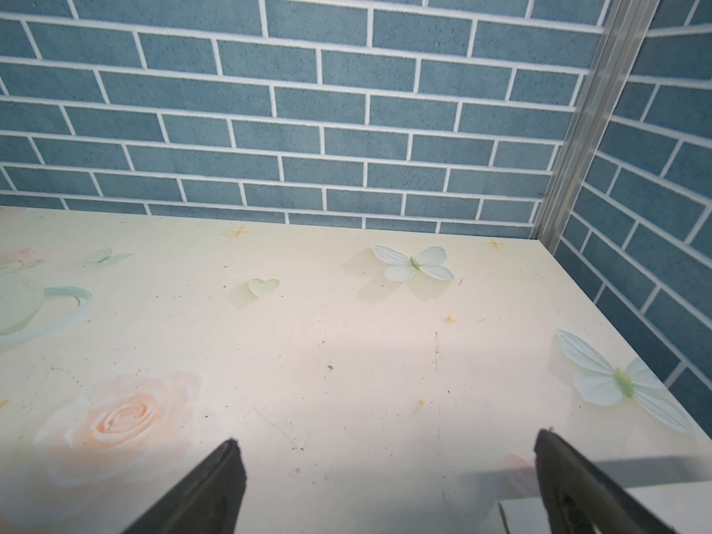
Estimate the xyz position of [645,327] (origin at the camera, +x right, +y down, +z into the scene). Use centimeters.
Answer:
(32.4, 6.3, 30.4)

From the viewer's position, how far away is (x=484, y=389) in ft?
0.786

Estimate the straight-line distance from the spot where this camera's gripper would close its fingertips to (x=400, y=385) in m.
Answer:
0.158

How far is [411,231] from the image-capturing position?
0.499 meters

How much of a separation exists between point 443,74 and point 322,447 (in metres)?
0.414

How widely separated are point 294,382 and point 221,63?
38.0 centimetres

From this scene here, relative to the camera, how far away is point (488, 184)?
0.452 metres

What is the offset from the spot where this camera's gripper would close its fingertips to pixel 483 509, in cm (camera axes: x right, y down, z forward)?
(6.9, 8.4, 7.9)

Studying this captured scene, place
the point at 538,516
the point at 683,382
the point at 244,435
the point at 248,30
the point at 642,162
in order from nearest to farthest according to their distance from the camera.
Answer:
the point at 538,516
the point at 244,435
the point at 683,382
the point at 642,162
the point at 248,30

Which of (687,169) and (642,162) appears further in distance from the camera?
(642,162)

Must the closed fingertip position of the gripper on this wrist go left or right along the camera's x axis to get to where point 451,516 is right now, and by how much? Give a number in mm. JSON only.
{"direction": "right", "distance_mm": 48}

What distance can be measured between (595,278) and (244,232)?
494mm

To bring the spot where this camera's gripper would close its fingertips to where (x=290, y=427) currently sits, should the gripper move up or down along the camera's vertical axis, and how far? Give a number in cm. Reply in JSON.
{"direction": "down", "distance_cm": 5.4}

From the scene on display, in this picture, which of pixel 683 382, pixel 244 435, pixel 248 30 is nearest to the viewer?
pixel 244 435

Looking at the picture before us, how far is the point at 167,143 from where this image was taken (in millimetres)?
466

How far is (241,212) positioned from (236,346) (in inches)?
11.03

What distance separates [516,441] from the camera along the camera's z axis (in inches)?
8.06

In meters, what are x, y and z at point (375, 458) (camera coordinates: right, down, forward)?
(0.014, 0.120, 0.198)

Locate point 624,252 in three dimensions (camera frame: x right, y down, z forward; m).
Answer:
(0.328, -0.017, 0.337)

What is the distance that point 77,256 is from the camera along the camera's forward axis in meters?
0.394

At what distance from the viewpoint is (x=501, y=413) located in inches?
8.73

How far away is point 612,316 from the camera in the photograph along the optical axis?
0.349 meters

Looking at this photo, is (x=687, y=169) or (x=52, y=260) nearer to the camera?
(x=687, y=169)

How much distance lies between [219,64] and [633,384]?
55.8 centimetres

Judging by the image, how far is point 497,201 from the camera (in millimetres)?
464

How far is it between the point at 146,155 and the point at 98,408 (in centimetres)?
37.4

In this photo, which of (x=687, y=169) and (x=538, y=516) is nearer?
(x=538, y=516)
